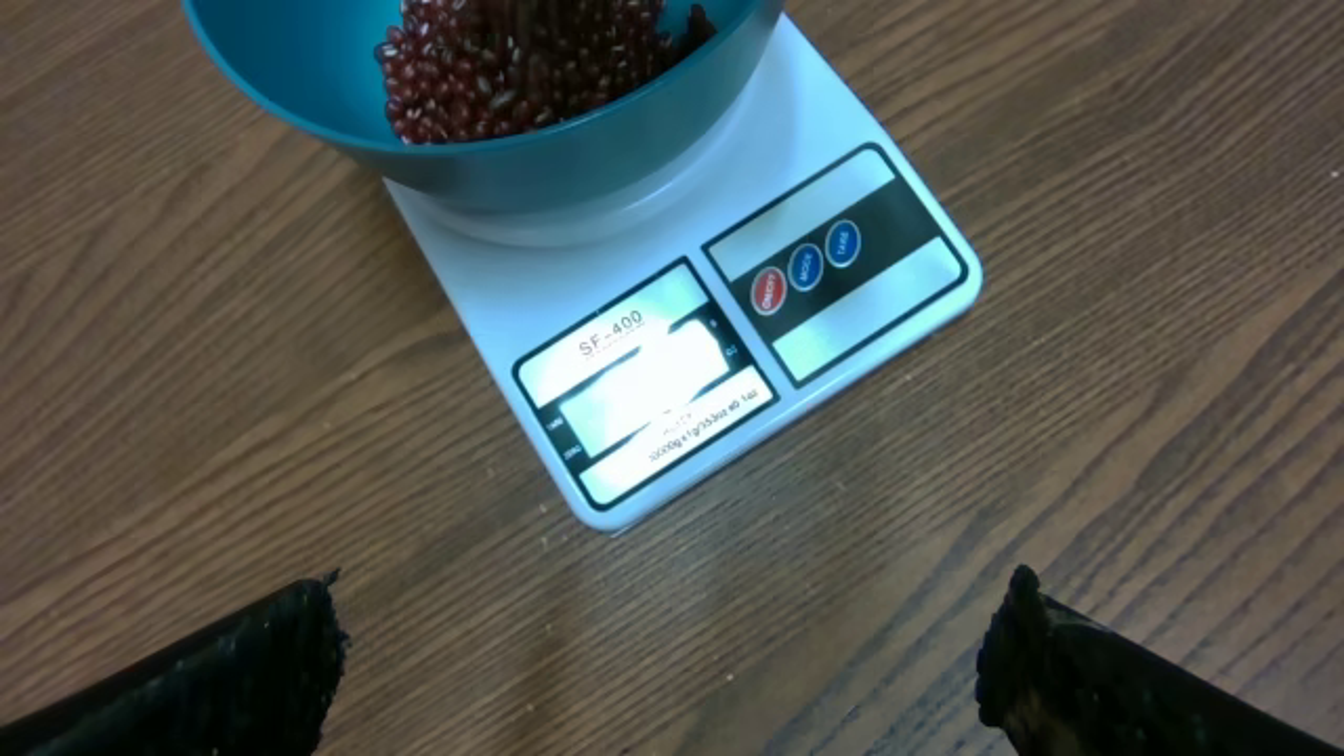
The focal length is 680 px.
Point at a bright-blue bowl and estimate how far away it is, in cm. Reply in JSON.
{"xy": [290, 45], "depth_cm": 19.7}
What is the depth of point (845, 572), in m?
0.212
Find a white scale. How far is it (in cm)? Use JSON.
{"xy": [679, 307], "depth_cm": 21.9}
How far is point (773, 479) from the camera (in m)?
0.221
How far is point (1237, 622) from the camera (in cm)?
19.6
